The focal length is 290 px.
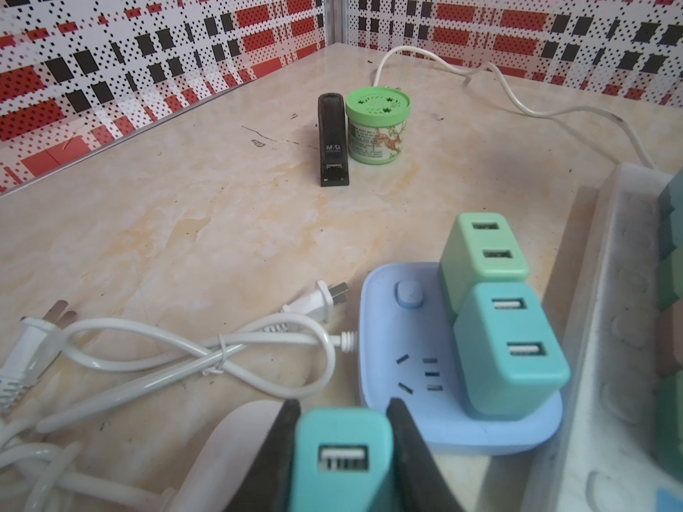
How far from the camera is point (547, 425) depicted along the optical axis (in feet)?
0.43

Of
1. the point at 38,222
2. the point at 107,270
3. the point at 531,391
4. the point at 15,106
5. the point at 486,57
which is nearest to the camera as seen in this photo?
the point at 531,391

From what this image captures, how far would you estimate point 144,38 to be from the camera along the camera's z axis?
396 mm

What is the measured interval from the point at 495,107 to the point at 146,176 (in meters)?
0.45

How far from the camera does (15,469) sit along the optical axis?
0.13 meters

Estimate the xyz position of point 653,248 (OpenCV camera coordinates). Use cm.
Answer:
(21.3, -0.5, 19.4)

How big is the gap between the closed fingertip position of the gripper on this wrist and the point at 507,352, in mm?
63

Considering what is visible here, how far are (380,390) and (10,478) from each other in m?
0.19

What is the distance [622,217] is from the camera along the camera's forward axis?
215mm

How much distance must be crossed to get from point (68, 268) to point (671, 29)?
76.5 cm

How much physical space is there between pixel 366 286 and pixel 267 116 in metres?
0.31

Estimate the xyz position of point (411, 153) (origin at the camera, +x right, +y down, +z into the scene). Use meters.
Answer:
(0.080, -0.110, 0.329)

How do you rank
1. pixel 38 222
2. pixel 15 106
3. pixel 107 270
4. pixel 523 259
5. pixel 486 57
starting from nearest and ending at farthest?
pixel 523 259 → pixel 107 270 → pixel 38 222 → pixel 15 106 → pixel 486 57

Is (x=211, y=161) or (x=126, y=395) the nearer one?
(x=126, y=395)

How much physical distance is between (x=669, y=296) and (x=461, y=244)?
0.412ft

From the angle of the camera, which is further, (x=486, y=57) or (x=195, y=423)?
(x=486, y=57)

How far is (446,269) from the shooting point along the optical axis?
0.549 feet

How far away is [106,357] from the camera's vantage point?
18.7 centimetres

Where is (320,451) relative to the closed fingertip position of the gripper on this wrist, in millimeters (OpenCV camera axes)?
(-5, -4, -22)

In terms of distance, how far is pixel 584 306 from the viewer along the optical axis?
0.18 m

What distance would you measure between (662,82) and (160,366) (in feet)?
2.36

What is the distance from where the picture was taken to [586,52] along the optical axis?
0.46m

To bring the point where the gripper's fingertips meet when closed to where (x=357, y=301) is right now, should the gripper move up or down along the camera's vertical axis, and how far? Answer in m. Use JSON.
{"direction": "up", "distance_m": 0.019}

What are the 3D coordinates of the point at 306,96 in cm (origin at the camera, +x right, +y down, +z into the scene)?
(-5.3, -22.8, 43.7)

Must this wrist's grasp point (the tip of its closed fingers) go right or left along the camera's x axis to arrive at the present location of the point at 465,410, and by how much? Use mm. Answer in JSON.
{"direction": "right", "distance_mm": 58}

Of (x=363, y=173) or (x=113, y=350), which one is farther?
(x=363, y=173)

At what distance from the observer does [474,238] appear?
0.460ft
